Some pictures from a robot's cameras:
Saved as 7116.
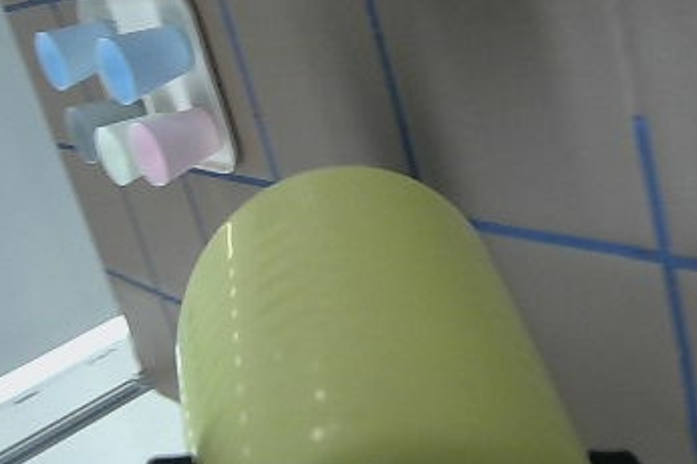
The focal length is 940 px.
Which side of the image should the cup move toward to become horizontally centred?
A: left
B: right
B
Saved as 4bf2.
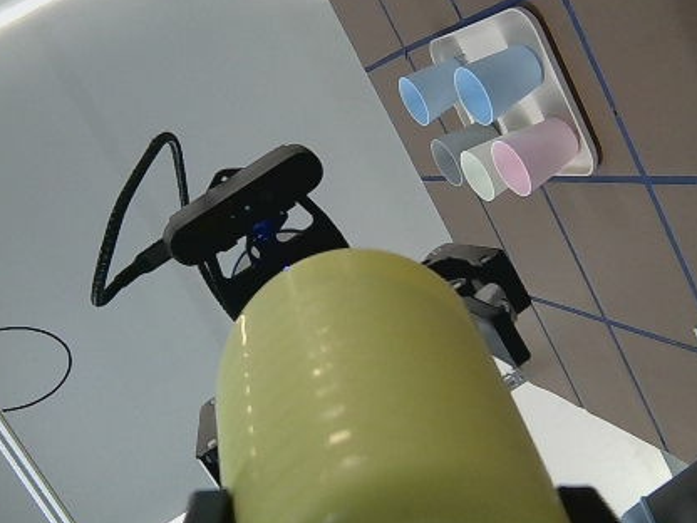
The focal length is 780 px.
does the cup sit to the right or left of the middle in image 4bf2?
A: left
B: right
B
